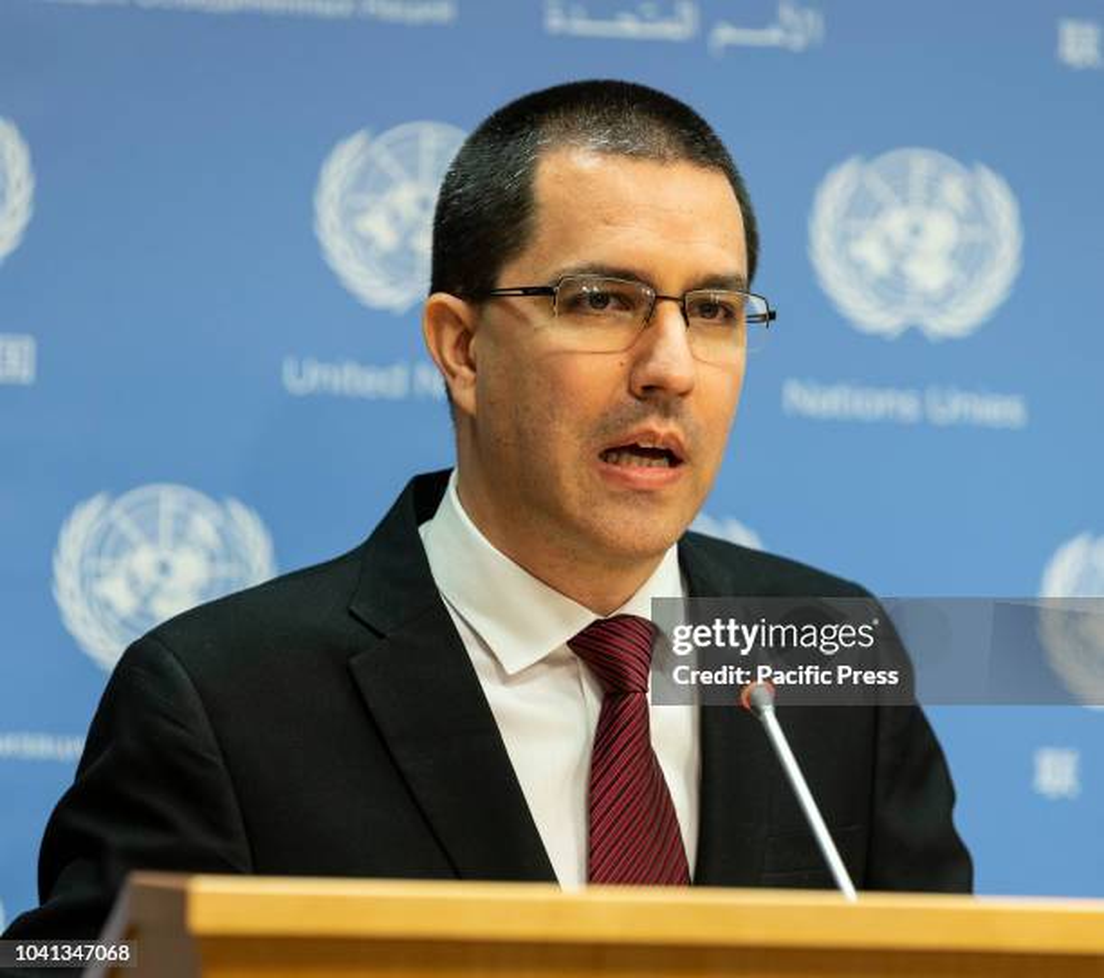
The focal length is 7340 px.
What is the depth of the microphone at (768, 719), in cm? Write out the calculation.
Edges: (754, 681), (842, 894)
Real size across the view ≈ 10.0 cm
Apparent size = √((842 − 754)² + (894 − 681)²) = 230 px
Depth = focal length × real size ÷ apparent size = 7340 × 10.0 ÷ 230 = 319.1 cm
